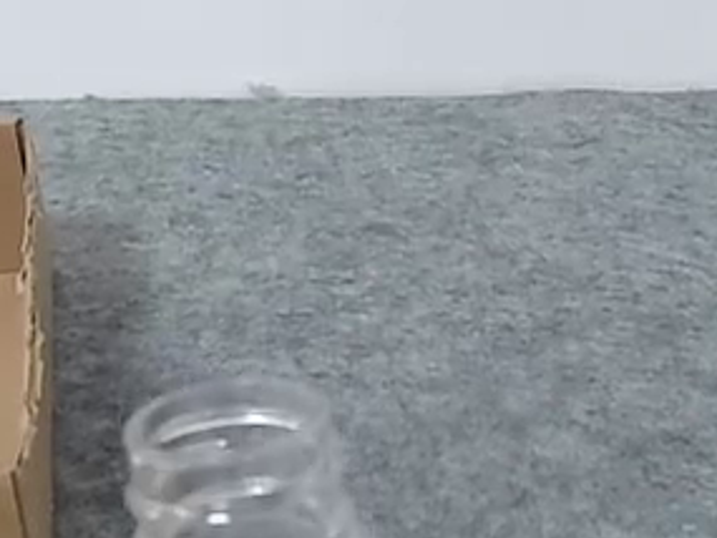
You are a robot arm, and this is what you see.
Question: Nearer to camera: point (x=325, y=280), or point (x=630, y=431)?
Answer: Point (x=630, y=431).

Question: Please determine how far apart point (x=501, y=250) and point (x=630, y=431) are. Roughly is fine.
Answer: 9 cm.

Question: What's the camera depth reading for point (x=54, y=16)? Roughly is fine.
Answer: 45 cm.

Question: how far away is point (x=514, y=476) from the camera in this shot
Roughly is fine.
Answer: 29 cm.

Question: Point (x=539, y=31) or point (x=501, y=250): which one is nearer the camera?
Answer: Point (x=501, y=250).

